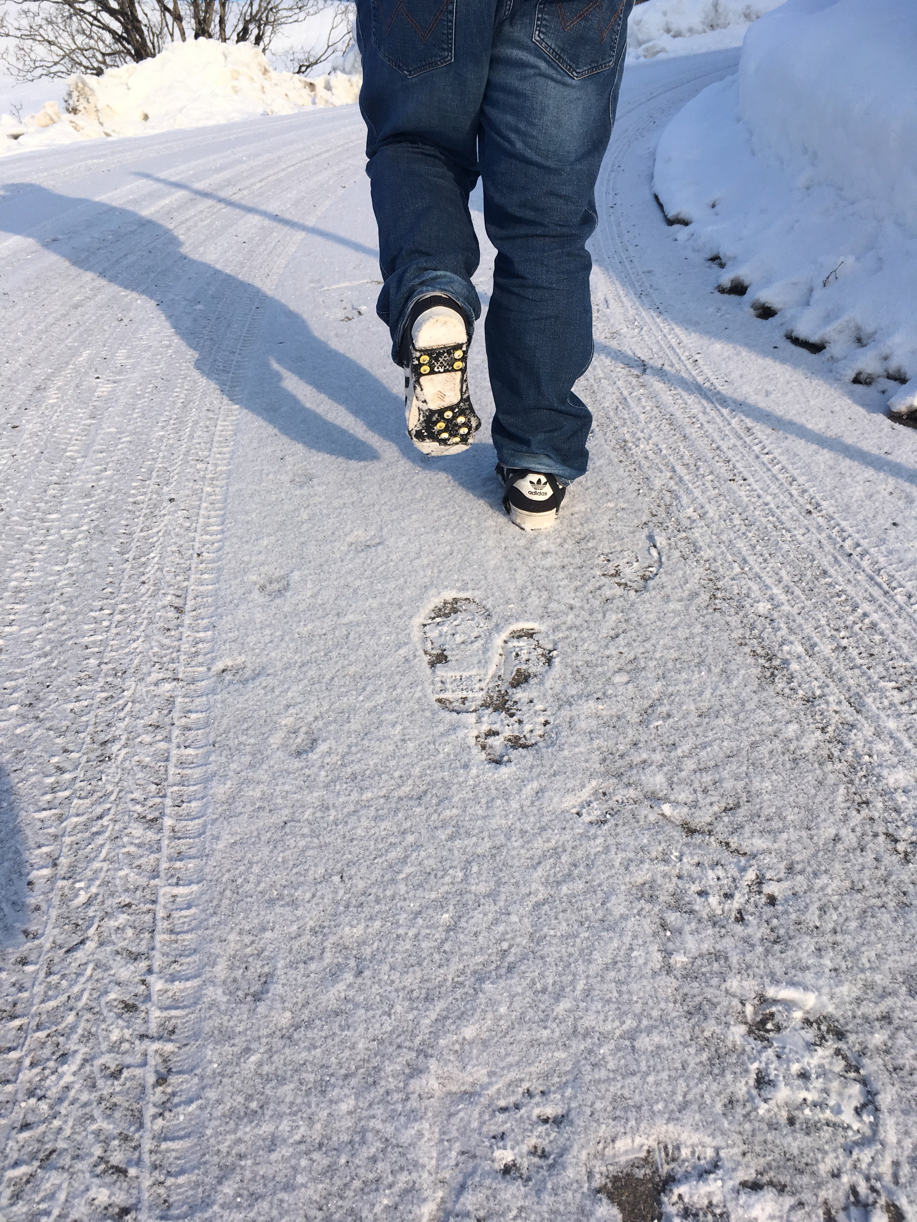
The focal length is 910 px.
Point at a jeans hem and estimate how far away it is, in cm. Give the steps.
Location: (539, 466)
Endpoints: (497, 455), (583, 474)
Apparent size = √((583 - 497)² + (474 - 455)²) = 88 px
True size ≈ 17.5 cm
Depth = focal length · true size / apparent size = 910 · 17.5 / 88 = 181.0 cm
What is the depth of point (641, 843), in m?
1.271
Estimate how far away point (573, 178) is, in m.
1.557
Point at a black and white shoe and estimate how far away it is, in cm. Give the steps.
Location: (439, 382)
Endpoints: (435, 298), (443, 453)
Apparent size = √((443 - 435)² + (453 - 298)²) = 155 px
True size ≈ 26.3 cm
Depth = focal length · true size / apparent size = 910 · 26.3 / 155 = 154.4 cm
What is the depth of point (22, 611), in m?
1.656
